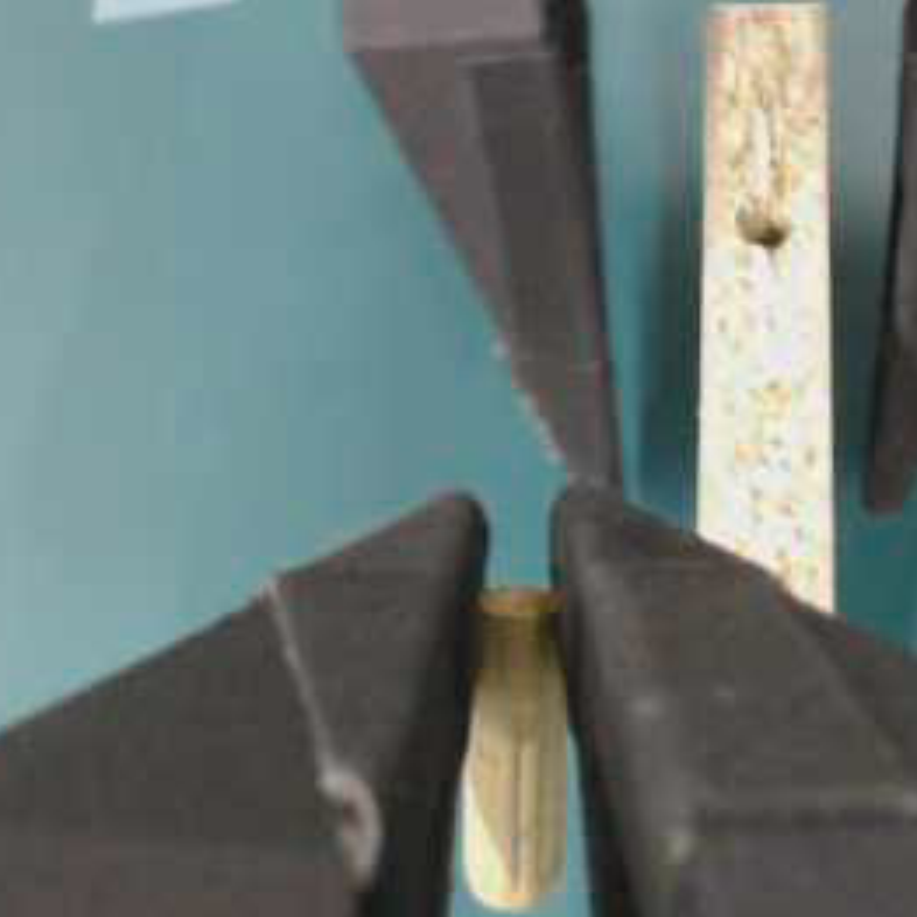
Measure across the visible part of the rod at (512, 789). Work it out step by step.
True span: about 2.1 cm
Edges: (512, 589), (512, 911)
Span in the image = 911 - 589 = 322 px
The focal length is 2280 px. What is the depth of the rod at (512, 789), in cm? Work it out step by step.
Distance = focal length * true span / span in the image = 2280 * 2.1 / 322 = 14.9 cm
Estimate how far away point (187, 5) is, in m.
0.370
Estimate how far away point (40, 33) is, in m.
0.370
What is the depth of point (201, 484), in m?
0.324
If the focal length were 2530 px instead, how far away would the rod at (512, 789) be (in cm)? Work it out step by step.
Distance = focal length * true span / span in the image = 2530 * 2.1 / 322 = 16.5 cm
